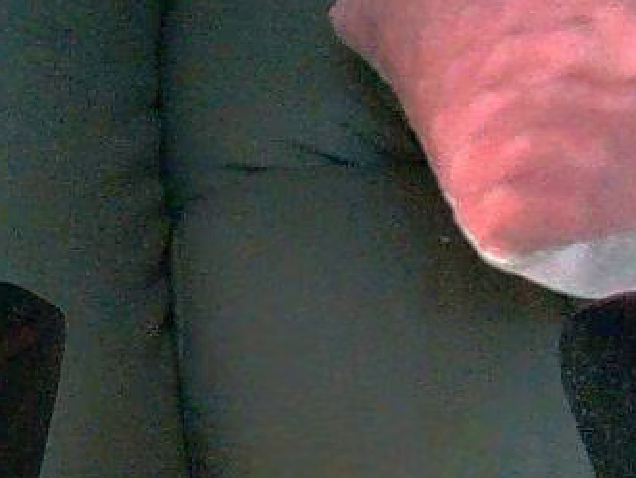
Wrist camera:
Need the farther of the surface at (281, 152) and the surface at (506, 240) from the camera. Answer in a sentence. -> That's the surface at (281, 152).
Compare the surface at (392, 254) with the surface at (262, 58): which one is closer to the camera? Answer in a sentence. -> The surface at (392, 254) sits closer.
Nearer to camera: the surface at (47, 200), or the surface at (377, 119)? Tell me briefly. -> Closer: the surface at (47, 200)
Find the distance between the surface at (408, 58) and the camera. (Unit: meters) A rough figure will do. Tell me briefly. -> 0.28 metres from the camera.
